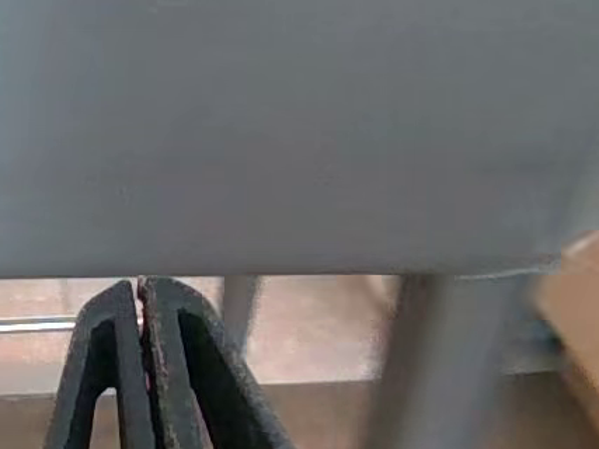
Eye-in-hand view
Q: Estimate how far from the lens pixel <355, 364> is. Answer in a sentence.
A: Pixel <355, 364> lies at roughly 1139mm from the camera.
Q: Is pixel <439, 399> located more distant from the camera compared to pixel <502, 110>?
A: Yep
Q: Need depth of pixel <566, 184> from the camera. Answer in a sentence.
A: Pixel <566, 184> appears at a camera distance of 378mm.
Q: Let me check the distance from pixel <2, 103> to pixel <355, 364>. Answer in a sentence.
A: The actual distance between pixel <2, 103> and pixel <355, 364> is close to 891mm.
Q: Which of these two is further from the camera: pixel <2, 103>, pixel <411, 293>? Answer in a sentence.
A: Of pixel <2, 103> and pixel <411, 293>, the one farther from the camera is pixel <411, 293>.
